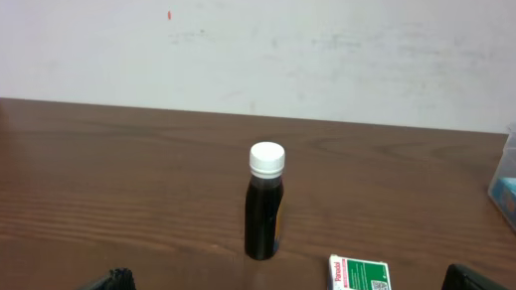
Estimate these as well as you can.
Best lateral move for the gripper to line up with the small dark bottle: left.
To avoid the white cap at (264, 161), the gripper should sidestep right.
